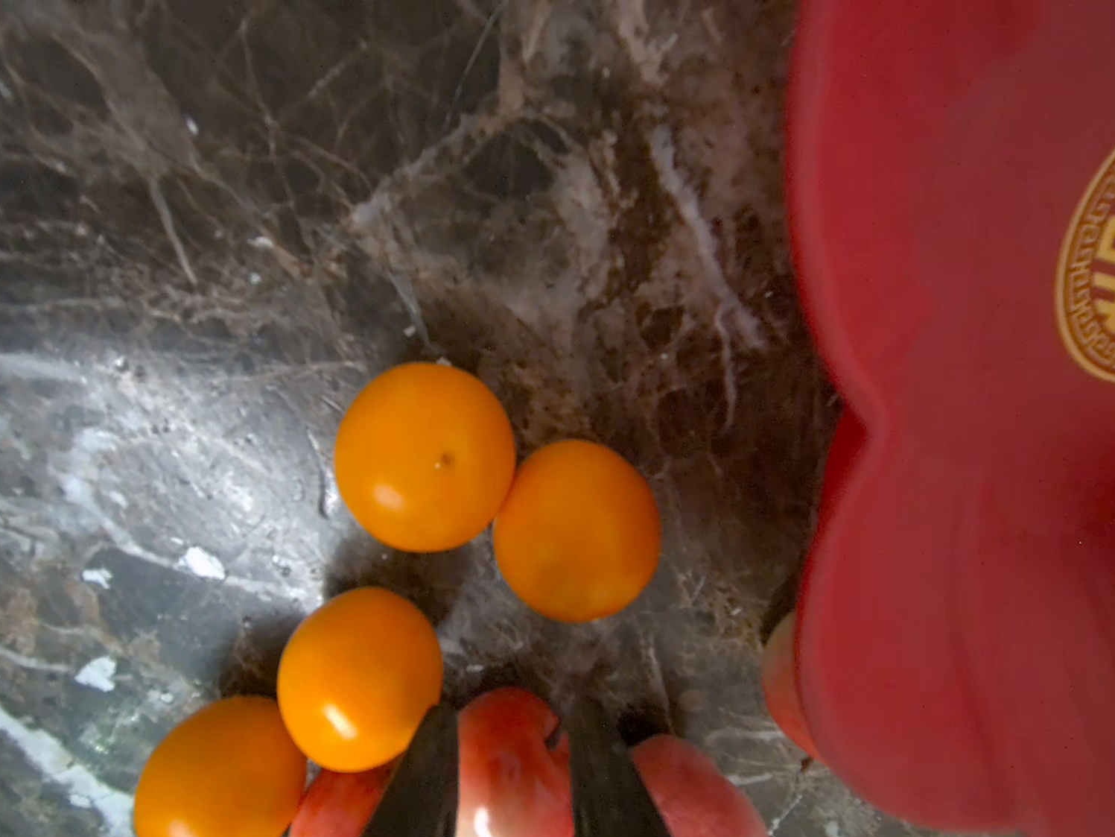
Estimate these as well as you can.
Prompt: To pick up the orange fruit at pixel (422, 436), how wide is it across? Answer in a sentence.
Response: To fit around the orange fruit at pixel (422, 436), the fingers should spread 0.030 m.

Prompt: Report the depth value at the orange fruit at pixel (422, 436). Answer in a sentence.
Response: The distance from the camera to the orange fruit at pixel (422, 436) is 0.081 m.

